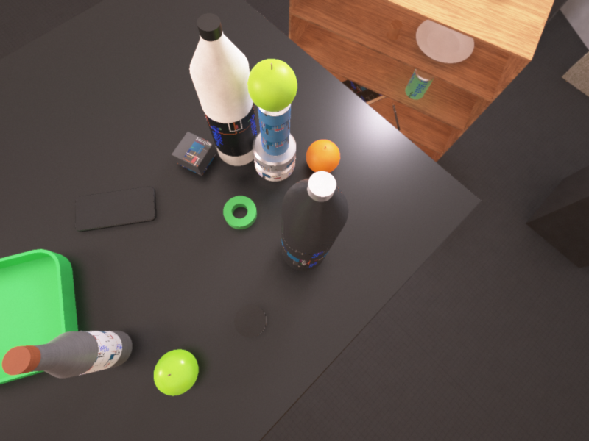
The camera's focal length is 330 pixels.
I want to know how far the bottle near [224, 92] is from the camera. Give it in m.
0.490
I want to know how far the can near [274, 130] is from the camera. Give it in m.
0.554
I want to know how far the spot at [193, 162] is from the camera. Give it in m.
0.663
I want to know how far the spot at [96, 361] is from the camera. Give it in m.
0.482
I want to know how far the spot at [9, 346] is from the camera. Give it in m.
0.581
